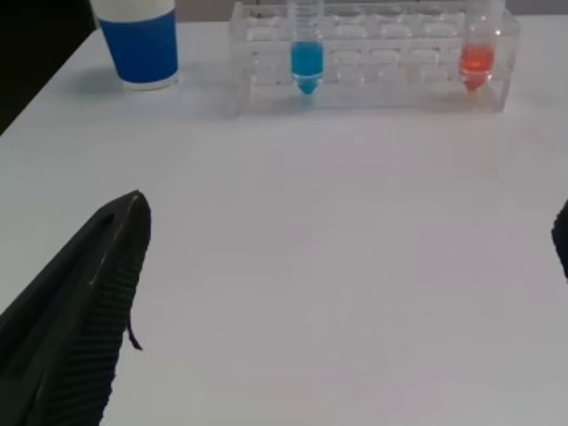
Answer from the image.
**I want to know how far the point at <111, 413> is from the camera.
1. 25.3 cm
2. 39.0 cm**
1

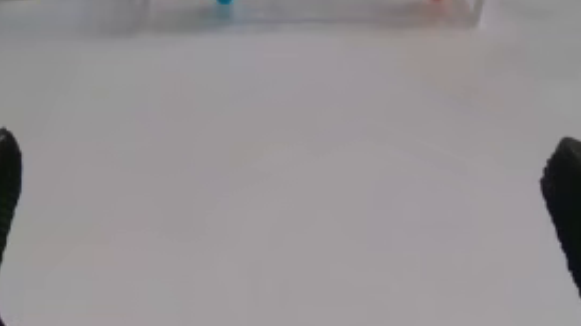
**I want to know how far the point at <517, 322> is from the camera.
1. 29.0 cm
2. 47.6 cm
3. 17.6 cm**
1

